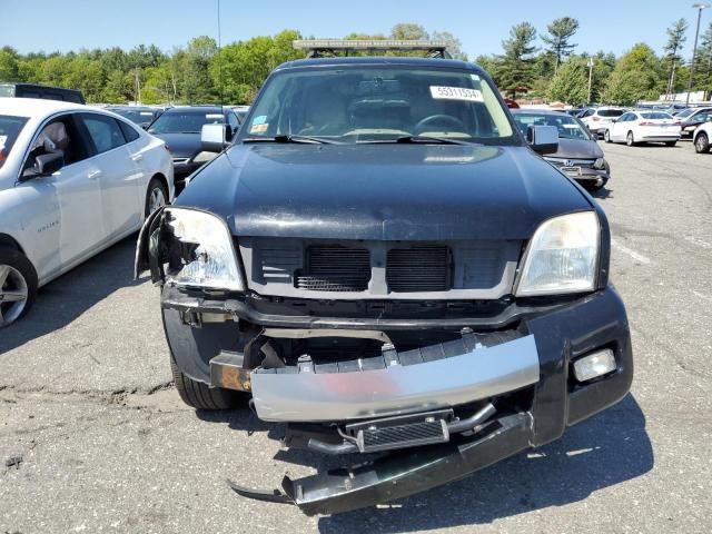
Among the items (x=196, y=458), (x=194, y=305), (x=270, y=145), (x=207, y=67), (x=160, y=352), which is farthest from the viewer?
(x=207, y=67)

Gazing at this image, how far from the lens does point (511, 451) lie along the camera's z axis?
2.07m

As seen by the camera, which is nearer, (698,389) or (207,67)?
(698,389)

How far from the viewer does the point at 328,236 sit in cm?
213

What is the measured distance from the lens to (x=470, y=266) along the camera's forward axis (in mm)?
2230

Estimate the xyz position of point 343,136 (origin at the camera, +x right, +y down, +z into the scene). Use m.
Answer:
(-0.07, -0.75, 3.35)

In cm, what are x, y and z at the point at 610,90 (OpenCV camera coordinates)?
(3093, -2145, 7112)

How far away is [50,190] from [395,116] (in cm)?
290

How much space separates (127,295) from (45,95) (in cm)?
566

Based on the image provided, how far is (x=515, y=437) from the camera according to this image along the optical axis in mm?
2064

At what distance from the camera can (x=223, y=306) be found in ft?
7.13

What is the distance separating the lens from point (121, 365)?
3.66 meters

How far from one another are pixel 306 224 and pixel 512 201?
2.62 feet

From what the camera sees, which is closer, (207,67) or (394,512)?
(394,512)

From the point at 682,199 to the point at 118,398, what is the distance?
10.2 metres

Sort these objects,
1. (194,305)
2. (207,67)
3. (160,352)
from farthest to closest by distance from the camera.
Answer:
(207,67) → (160,352) → (194,305)

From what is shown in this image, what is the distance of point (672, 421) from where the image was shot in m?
3.04

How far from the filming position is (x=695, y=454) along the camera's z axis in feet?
8.97

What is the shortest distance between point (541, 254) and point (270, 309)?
3.42 ft

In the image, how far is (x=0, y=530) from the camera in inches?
89.5

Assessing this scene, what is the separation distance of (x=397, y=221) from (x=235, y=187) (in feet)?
2.38

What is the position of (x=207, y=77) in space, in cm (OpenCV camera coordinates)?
(-297, -379, 1169)

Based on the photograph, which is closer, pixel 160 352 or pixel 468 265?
pixel 468 265
